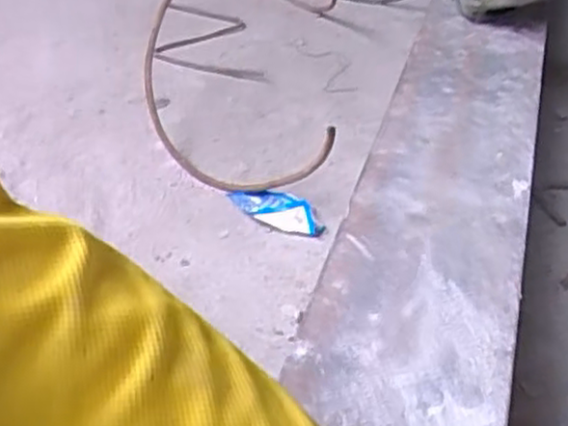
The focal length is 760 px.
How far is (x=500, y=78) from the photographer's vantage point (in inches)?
27.61

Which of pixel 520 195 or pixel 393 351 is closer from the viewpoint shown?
pixel 393 351

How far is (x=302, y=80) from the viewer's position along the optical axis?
1.034 m

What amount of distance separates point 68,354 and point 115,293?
2.3cm

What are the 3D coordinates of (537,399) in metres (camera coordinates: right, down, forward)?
(0.202, 0.148, 0.603)

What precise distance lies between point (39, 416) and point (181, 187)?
2.002 ft

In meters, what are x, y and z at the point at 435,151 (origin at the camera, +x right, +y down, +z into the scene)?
(0.120, -0.049, 0.600)

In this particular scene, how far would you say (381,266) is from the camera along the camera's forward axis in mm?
485

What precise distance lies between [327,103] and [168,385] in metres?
0.808

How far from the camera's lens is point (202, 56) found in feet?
3.697

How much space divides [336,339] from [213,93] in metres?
0.599

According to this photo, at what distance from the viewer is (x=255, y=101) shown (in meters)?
0.978

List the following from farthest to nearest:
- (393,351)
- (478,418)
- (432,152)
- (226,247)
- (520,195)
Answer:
1. (226,247)
2. (432,152)
3. (520,195)
4. (393,351)
5. (478,418)

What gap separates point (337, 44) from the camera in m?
1.155

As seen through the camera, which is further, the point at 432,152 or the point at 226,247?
the point at 226,247

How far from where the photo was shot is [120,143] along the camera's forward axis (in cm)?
92.6

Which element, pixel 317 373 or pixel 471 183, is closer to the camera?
pixel 317 373

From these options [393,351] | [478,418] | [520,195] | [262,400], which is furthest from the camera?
[520,195]

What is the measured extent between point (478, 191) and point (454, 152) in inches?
2.22

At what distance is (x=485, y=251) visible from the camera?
490 mm

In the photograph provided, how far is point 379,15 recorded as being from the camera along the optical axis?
4.064 ft

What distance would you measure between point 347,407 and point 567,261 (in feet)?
1.328

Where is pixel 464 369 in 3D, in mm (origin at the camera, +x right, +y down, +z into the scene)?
(98, 85, 412)
